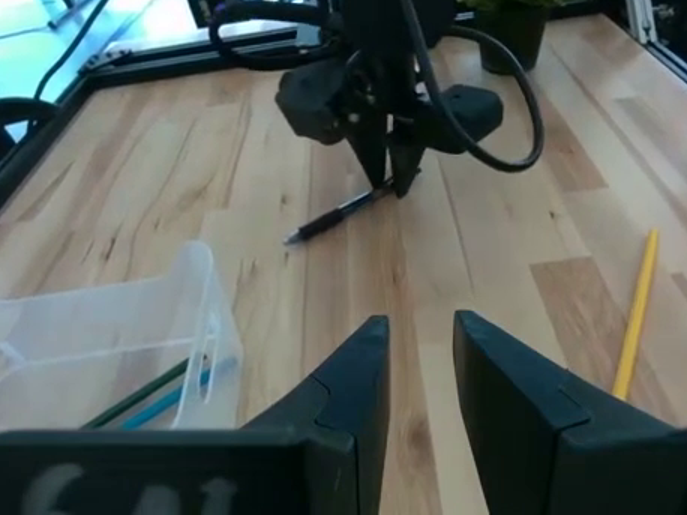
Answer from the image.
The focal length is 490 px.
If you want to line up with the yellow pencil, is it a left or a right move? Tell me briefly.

Right, judging by the image.

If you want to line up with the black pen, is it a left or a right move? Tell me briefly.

Left, judging by the image.

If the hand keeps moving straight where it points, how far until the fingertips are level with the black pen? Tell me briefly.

0.299 metres along the approach axis.

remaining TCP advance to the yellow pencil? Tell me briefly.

Something like 0.190 metres.

